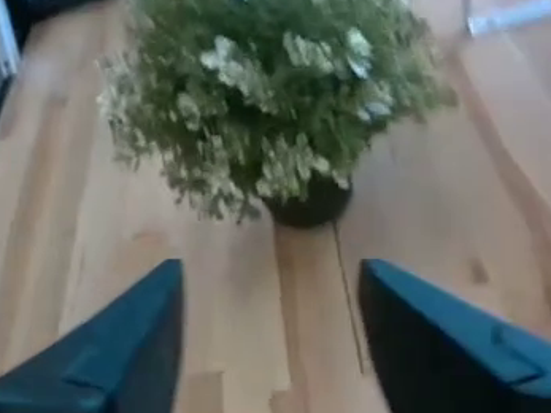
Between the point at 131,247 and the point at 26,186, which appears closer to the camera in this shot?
the point at 131,247

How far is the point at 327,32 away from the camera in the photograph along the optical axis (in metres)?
0.23

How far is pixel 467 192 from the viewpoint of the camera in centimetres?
37.2

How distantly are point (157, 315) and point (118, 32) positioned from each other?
0.63m

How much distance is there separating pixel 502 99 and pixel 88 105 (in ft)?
1.34

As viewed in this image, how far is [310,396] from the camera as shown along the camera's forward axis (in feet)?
1.05

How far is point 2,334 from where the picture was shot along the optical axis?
1.323 feet

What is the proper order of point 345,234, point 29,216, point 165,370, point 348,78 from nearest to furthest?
1. point 165,370
2. point 348,78
3. point 345,234
4. point 29,216

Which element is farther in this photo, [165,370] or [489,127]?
[489,127]

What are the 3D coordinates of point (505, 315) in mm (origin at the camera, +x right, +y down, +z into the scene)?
(135, 64, 318)

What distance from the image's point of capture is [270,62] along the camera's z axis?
0.23 meters

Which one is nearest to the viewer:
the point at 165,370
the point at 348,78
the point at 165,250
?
the point at 165,370

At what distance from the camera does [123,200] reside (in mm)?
456

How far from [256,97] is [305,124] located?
2.9cm

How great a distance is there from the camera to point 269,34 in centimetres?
23.0

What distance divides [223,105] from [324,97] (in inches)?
1.87

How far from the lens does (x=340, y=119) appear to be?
0.24m

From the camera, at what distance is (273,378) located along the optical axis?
0.33 metres

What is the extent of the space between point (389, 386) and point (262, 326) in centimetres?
26.6

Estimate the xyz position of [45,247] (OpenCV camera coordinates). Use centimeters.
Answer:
(-20.7, 3.6, 44.8)

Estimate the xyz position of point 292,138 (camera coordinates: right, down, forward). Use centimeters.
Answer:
(0.8, -3.2, 24.6)

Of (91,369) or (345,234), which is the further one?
(345,234)

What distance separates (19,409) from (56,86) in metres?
0.63
